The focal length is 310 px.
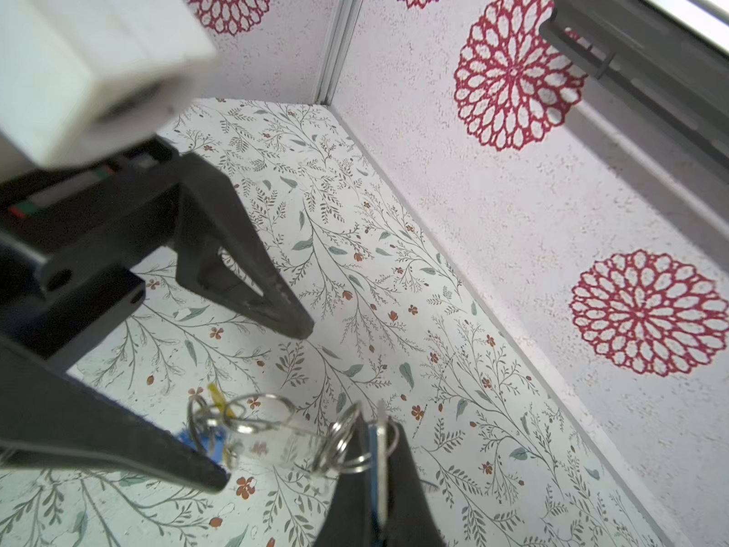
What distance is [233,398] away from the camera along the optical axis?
0.320 m

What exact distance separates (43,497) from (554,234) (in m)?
0.620

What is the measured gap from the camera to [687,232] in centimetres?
35.4

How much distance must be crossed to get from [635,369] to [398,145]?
55.3cm

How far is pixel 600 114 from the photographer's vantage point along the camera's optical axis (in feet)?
1.269

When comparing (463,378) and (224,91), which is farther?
(224,91)

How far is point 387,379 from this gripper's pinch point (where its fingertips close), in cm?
31.1

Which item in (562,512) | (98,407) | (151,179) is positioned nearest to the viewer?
(98,407)

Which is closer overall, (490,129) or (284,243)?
(284,243)

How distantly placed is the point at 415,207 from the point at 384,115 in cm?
19.9

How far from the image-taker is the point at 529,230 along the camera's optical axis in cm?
49.5

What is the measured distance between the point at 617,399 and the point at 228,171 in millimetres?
694

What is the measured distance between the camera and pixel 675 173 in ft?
1.142

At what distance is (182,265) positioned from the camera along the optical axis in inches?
5.76

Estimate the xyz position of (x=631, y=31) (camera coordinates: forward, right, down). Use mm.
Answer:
(306, 286, -242)

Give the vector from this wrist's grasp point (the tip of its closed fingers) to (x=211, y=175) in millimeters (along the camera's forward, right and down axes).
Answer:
(37, -68, -87)

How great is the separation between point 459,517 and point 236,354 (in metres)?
0.297

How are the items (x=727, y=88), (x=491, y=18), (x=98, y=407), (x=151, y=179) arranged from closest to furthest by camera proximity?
(x=98, y=407), (x=151, y=179), (x=727, y=88), (x=491, y=18)

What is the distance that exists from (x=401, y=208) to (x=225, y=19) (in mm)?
449

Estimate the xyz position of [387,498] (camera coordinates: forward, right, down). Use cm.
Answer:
(6.6, 0.5, 4.5)

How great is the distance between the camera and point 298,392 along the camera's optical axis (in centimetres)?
34.7

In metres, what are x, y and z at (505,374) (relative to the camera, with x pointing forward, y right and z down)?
(0.475, 0.223, 0.149)

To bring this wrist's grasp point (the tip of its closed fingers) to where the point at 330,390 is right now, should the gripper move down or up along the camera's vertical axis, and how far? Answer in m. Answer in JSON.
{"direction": "down", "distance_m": 0.078}

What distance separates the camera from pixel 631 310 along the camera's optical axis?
41.7cm

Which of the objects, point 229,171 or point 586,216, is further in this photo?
point 229,171

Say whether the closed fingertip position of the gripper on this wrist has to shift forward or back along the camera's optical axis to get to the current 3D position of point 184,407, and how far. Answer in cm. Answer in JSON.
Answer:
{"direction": "forward", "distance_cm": 20.7}

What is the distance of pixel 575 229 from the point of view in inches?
17.51
